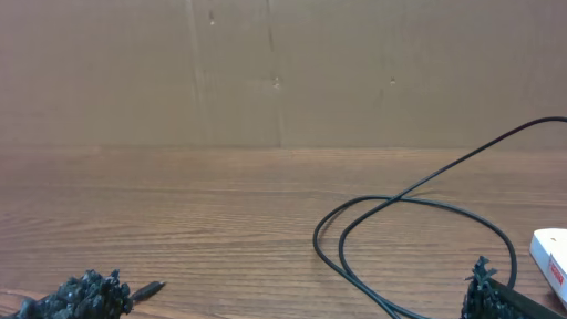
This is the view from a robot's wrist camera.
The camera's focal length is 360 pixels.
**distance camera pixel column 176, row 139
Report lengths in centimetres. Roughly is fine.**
~70 cm.

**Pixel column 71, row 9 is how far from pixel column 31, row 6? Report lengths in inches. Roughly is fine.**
~3 in.

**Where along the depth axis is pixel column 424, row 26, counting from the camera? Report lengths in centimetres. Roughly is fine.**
~53 cm.

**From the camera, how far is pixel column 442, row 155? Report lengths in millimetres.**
~569 mm.

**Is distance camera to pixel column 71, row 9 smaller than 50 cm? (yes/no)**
No.

